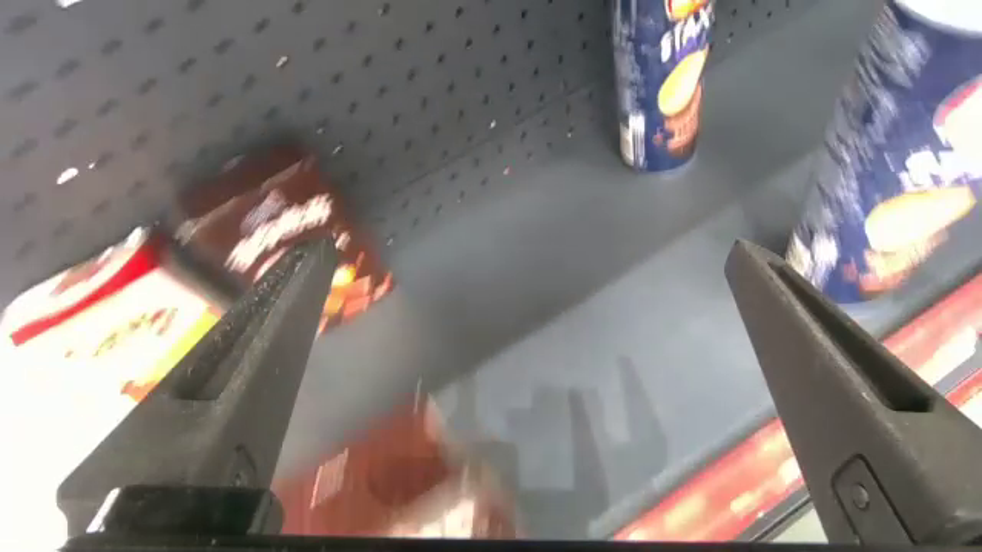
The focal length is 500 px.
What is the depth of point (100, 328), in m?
0.32
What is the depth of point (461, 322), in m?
0.40
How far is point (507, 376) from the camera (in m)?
0.36
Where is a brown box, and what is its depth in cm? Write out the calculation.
Position in the image: (264, 207)
Edges: (230, 279), (343, 205)
Size in the image = sqrt((343 - 230)^2 + (279 - 205)^2) = 135 px
Actual size: about 9.1 cm
Distance = focal length * actual size / size in the image = 500 * 9.1 / 135 = 33.7 cm
